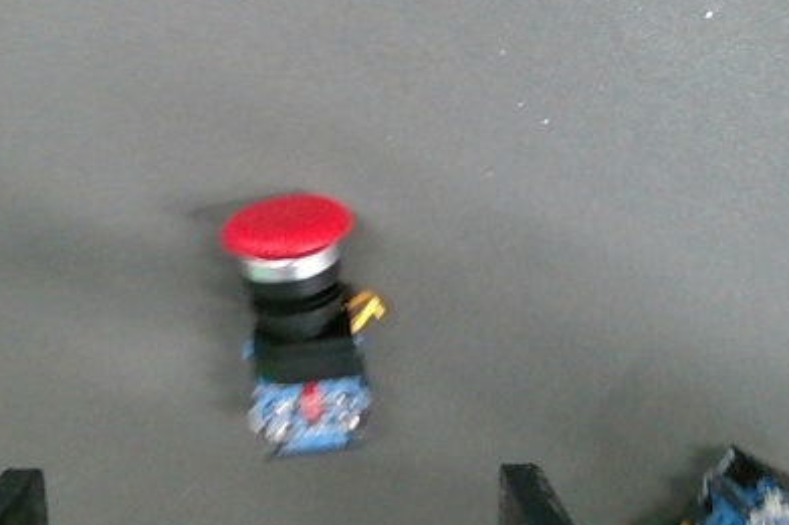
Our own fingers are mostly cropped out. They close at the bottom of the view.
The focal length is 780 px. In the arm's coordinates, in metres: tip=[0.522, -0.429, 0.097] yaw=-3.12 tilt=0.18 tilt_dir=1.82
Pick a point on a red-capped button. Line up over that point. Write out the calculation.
Red-capped button: pixel (291, 316)
Spot straight below the gripper: (280, 369)
Gap right in the image ≈ 0.004 m
Gap up in the image ≈ 0.017 m
Image right, in the arm's axes = (cos(yaw), sin(yaw)) = (cos(-3.12), sin(-3.12)) = (-1.000, -0.022)
Image up, in the arm's axes = (-sin(yaw), cos(yaw)) = (0.022, -1.000)
Move = gap right · image right + gap up · image up = 0.004 · (-1.000, -0.022) + 0.017 · (0.022, -1.000) = (-0.004, -0.017) m
Goal = tip + move = (0.522, -0.429) + (-0.004, -0.017) = (0.518, -0.446) m
Distance to move = √((-0.004)² + (-0.017)²) = 0.017 m
Lined up before moving (within 0.02 m)? 0.017 < 0.02, so yes
